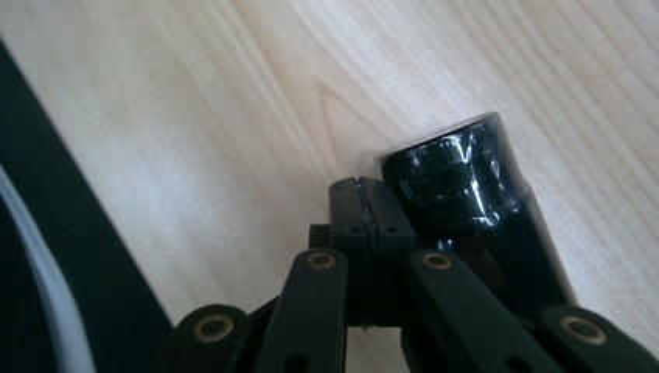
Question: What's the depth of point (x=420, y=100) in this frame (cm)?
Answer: 12.4 centimeters.

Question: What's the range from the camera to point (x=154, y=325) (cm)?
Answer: 13.6 centimeters.

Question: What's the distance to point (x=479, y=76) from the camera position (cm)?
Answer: 12.2 centimeters.

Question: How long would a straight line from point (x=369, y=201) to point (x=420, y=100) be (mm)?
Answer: 55 millimeters.

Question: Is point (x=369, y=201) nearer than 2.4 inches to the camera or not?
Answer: No.

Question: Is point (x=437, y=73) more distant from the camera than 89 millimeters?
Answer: Yes.

